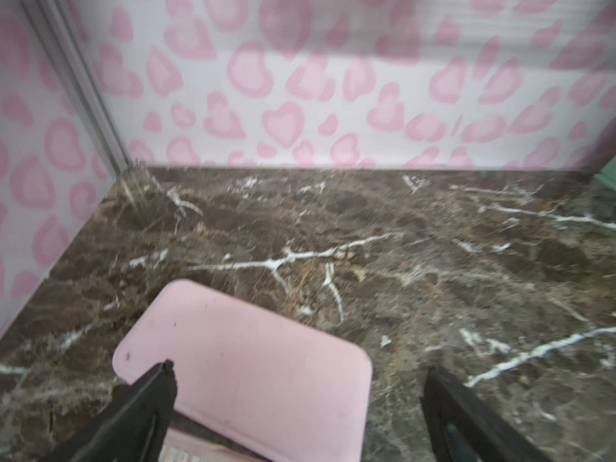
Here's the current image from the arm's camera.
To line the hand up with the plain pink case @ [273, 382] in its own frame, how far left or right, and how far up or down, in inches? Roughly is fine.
1 in to the left, then 4 in down.
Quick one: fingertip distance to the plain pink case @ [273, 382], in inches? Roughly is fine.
~5 in.
